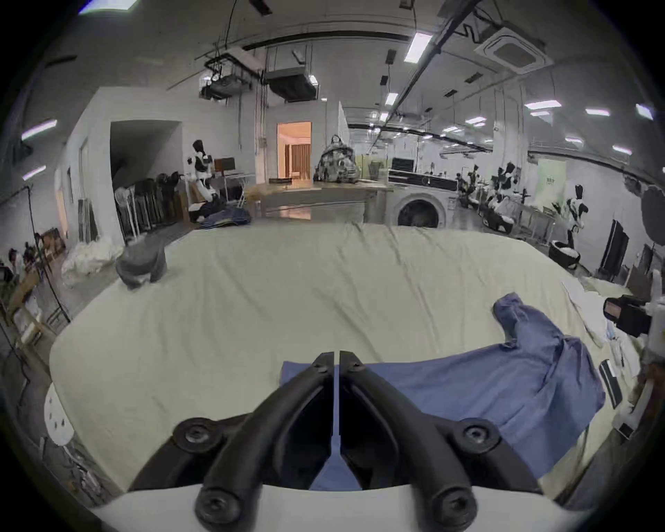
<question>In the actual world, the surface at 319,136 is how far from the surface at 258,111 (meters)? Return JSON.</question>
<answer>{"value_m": 2.12}</answer>
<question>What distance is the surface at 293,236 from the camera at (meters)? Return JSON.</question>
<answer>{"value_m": 0.75}</answer>
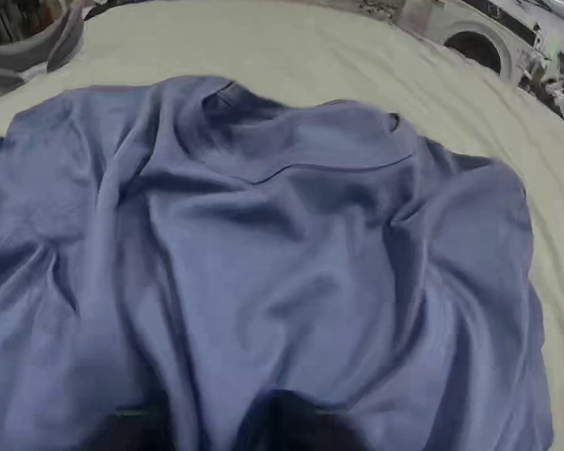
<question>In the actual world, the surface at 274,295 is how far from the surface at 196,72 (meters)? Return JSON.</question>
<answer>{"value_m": 0.23}</answer>
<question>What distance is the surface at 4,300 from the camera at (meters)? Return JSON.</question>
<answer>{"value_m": 0.11}</answer>
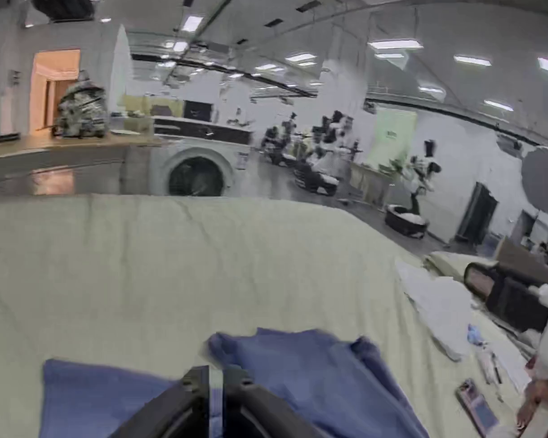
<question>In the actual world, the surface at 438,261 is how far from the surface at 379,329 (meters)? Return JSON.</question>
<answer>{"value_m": 1.49}</answer>
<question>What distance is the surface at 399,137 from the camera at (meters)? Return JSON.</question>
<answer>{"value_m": 4.74}</answer>
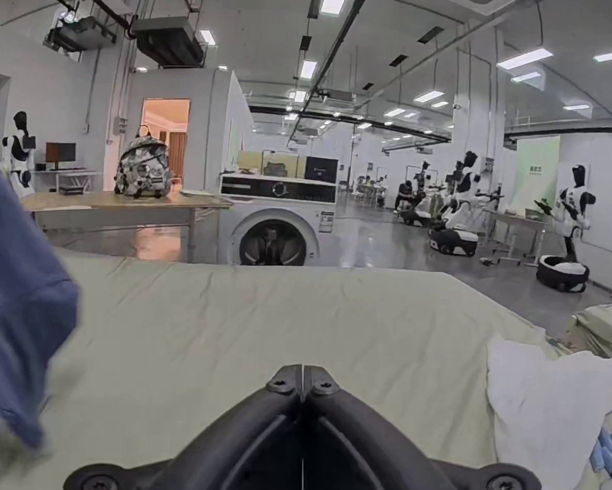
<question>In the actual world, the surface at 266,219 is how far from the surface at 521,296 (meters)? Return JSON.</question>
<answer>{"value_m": 2.79}</answer>
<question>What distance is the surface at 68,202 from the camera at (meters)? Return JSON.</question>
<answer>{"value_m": 0.91}</answer>
